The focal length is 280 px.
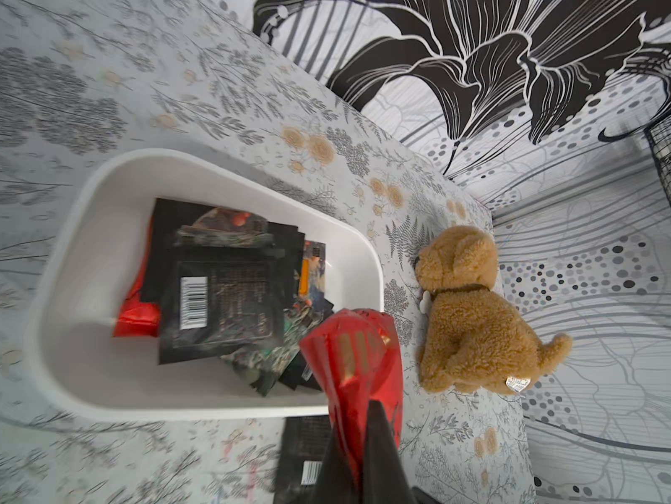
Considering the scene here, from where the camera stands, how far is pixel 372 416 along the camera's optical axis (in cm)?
8.2

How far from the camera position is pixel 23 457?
7.09 inches

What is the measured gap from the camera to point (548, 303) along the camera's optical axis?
23.99 inches

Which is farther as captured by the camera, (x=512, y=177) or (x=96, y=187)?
(x=512, y=177)

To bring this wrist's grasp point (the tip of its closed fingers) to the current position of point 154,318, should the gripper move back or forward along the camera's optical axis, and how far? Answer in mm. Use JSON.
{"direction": "forward", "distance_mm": 121}

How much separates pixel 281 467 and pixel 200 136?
30.1 cm

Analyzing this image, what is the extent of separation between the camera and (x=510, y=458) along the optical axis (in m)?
0.477

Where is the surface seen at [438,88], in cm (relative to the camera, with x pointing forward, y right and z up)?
(43.7, 16.4, 24.0)

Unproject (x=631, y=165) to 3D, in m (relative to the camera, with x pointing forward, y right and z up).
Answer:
(0.536, 0.606, 0.167)

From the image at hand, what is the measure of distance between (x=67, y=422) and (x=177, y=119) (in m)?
0.241

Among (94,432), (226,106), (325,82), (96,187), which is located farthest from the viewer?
(325,82)

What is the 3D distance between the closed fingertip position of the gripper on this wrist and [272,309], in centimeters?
16.0

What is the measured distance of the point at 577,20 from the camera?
344 mm

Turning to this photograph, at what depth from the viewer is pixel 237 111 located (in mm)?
327

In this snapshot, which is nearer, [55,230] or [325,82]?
[55,230]

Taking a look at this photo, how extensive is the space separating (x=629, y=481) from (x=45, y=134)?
0.902 m

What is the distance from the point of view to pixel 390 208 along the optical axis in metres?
0.452

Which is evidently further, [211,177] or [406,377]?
[406,377]

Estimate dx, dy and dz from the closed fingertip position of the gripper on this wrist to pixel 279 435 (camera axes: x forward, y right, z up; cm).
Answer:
(17.1, -5.8, -10.8)

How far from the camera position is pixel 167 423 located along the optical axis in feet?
0.728

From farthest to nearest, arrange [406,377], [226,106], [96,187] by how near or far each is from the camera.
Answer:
1. [406,377]
2. [226,106]
3. [96,187]

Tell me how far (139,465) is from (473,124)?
59.3 cm

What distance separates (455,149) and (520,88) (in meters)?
0.137

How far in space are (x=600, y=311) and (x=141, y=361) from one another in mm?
756

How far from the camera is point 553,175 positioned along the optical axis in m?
0.597

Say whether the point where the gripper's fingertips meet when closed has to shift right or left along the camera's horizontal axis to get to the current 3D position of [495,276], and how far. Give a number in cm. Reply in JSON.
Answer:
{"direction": "right", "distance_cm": 22.7}

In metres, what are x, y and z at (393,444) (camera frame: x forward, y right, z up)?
(0.071, 0.015, -0.046)
